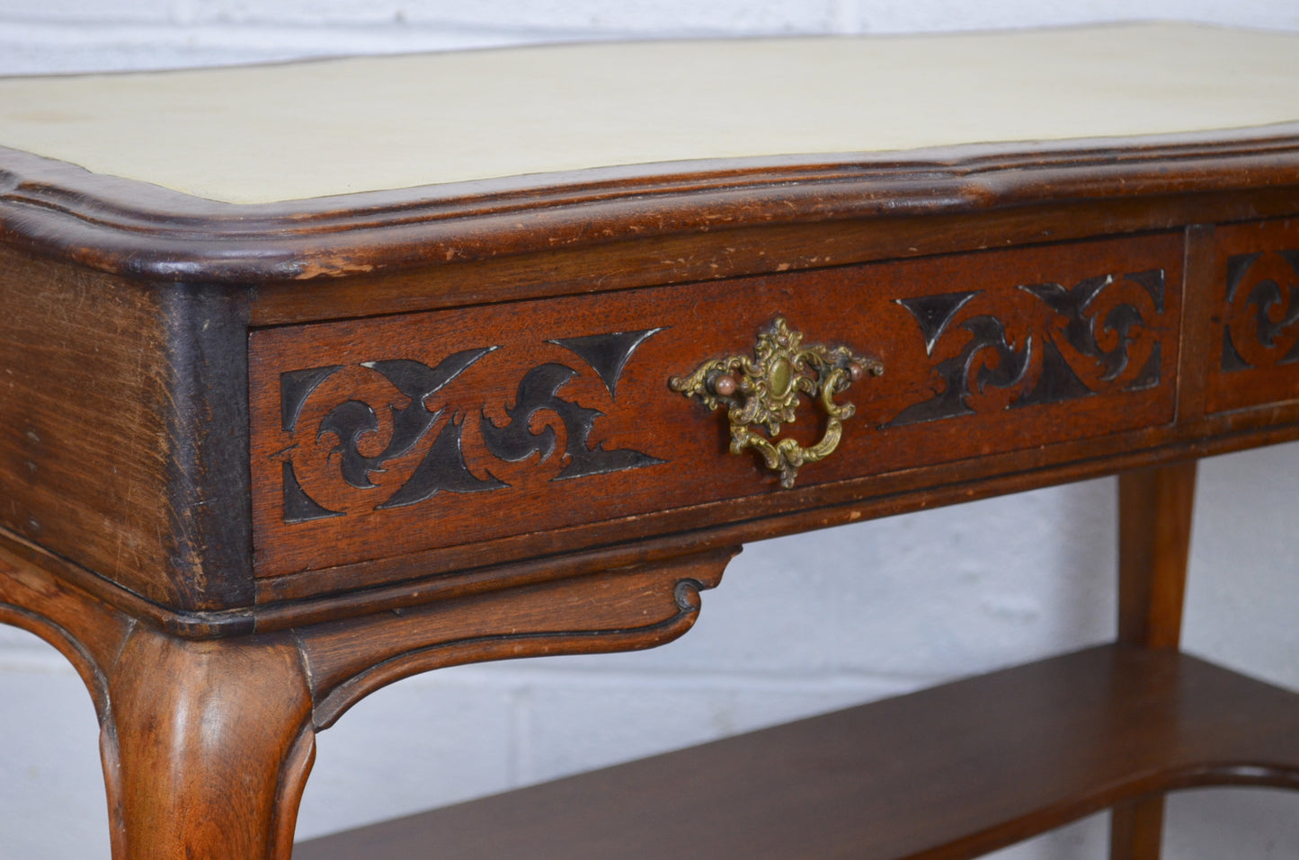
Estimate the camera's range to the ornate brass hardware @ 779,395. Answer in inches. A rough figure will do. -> 43 in
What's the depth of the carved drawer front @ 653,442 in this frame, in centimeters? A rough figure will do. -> 108 cm
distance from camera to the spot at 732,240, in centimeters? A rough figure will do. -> 107 cm
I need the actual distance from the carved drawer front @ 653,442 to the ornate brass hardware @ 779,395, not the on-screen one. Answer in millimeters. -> 67 mm
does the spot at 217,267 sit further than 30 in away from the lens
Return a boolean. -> true
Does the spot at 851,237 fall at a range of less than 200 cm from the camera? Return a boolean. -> true
